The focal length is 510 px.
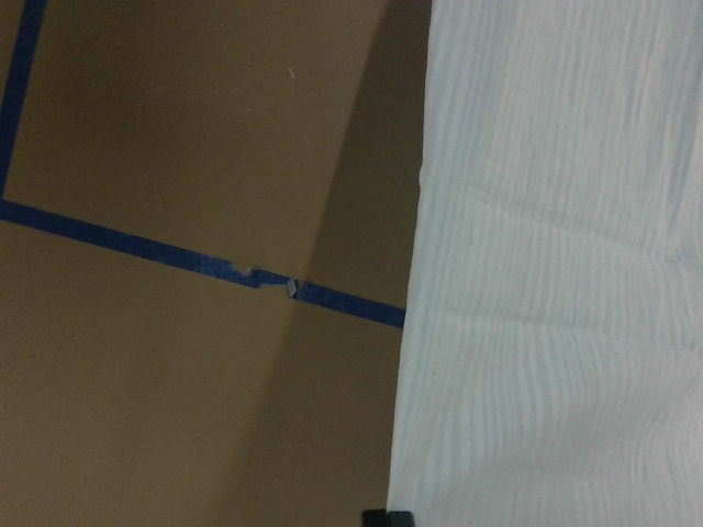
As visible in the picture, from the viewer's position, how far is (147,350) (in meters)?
0.259

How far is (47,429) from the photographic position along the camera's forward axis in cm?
26.3

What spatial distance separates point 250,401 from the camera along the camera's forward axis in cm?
26.3

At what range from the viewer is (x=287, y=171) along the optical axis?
0.826 feet

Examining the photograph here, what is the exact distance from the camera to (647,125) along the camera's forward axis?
0.248m

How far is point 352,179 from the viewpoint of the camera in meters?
0.253

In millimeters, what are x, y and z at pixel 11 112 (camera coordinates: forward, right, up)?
(245, -164, 74)

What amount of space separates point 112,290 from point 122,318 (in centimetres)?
1.5

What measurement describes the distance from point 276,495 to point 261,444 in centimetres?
3.0

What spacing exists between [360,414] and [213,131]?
0.161 meters

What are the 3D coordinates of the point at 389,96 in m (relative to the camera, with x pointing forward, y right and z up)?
(0.248, 0.018, 0.083)

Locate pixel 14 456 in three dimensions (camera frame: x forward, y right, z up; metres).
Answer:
(0.264, -0.175, -0.099)

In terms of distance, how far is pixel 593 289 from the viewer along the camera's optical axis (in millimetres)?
254

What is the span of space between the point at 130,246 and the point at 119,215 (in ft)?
0.052

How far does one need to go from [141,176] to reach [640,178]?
0.245 meters

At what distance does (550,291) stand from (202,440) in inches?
7.58

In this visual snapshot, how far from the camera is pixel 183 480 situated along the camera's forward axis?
268mm

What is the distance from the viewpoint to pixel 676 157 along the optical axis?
24.9 cm
